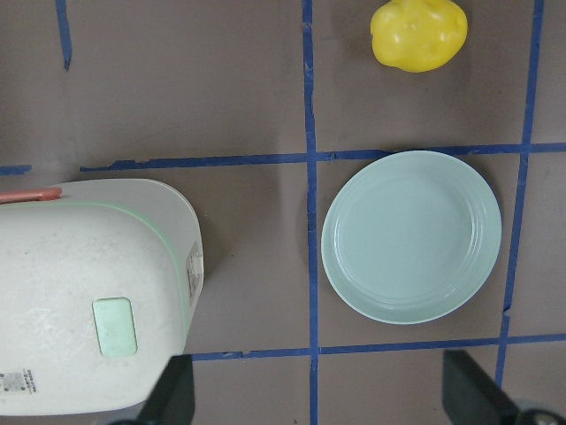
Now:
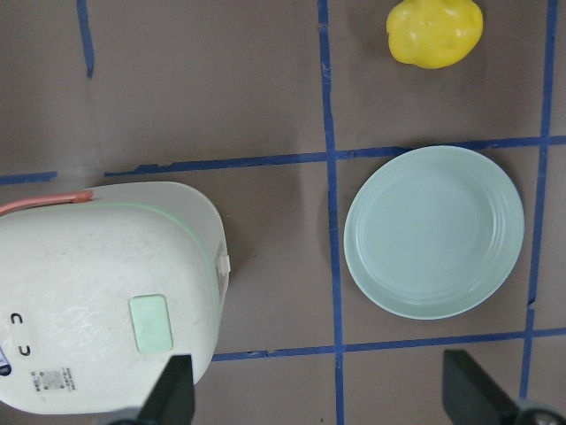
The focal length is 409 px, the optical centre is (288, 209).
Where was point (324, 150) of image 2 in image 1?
[304, 150]
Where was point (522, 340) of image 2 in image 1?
[496, 346]
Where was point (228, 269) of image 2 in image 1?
[202, 270]
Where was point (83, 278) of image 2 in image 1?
[45, 279]
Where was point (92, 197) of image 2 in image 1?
[61, 195]
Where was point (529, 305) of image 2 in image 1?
[504, 312]
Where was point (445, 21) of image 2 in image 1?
[428, 26]
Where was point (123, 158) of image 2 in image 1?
[98, 153]
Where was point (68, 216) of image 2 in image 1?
[31, 215]
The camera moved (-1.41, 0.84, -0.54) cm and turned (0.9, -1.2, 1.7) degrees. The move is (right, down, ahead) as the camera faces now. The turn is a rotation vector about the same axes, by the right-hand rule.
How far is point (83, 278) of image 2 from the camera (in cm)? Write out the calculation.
Match in image 1: (45, 279)
Lens distortion: small
With the camera's turn undone = (45, 279) rotated by (-0.9, 1.2, -1.7) degrees = (58, 292)
Parallax in x = 58 - 83 = -25 px
Pixels from centre = 58 - 288 = -230 px
Depth = (focal length × move right - pixels from centre × move ahead) / parallax = (409 × (-1.41) - (-230) × (-0.54)) / (-25) = (-576.69 - 124.2) / (-25) = -700.89 / (-25) = 28.0 cm
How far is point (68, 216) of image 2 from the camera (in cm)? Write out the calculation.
Match in image 1: (31, 215)
Lens distortion: small
With the camera's turn undone = (31, 215) rotated by (-0.9, 1.2, -1.7) degrees = (43, 229)
Parallax in x = 43 - 68 = -25 px
Pixels from centre = 43 - 288 = -245 px
Depth = (focal length × move right - pixels from centre × move ahead) / parallax = (409 × (-1.41) - (-245) × (-0.54)) / (-25) = (-576.69 - 132.3) / (-25) = -708.99 / (-25) = 28.4 cm
